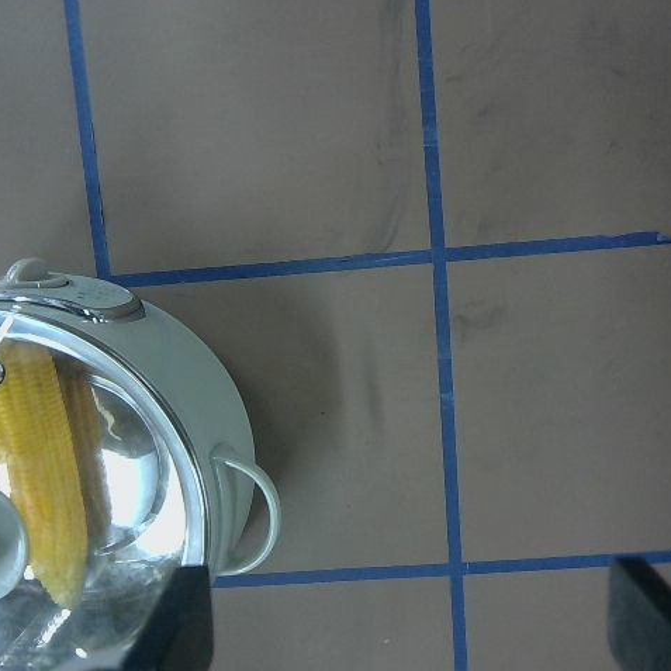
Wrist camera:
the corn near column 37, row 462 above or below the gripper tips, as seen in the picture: above
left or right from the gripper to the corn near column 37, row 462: left
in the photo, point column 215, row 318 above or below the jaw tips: above
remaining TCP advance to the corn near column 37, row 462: 9.4 in
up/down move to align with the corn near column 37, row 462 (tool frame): down 1.7 in
